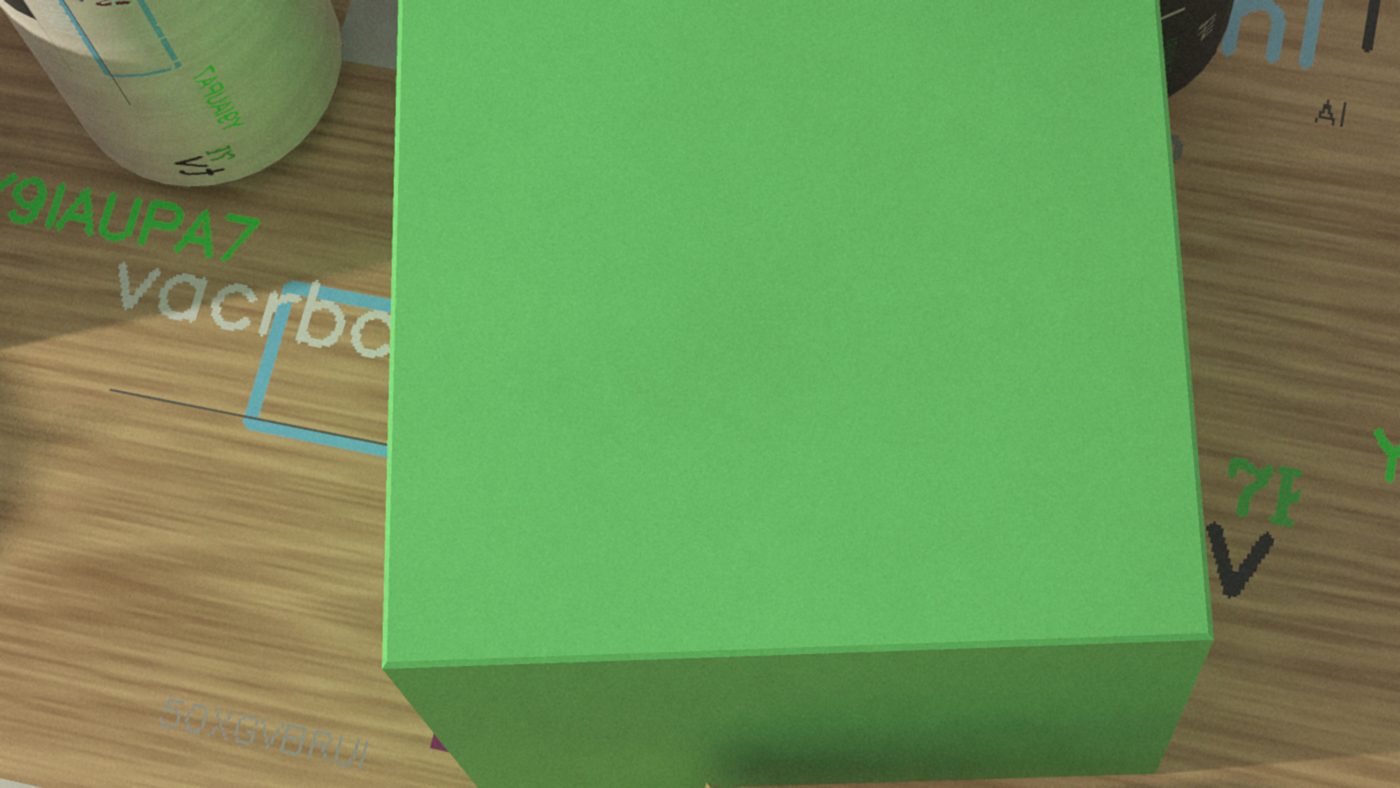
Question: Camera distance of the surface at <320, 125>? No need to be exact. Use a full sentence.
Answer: The surface at <320, 125> sits 0.51 metres from the camera.

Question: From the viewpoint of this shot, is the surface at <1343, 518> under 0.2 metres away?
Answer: nope

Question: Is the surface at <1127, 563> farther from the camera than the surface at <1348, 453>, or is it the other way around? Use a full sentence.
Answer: Of the two, the surface at <1127, 563> and the surface at <1348, 453>, the farther is the surface at <1348, 453>.

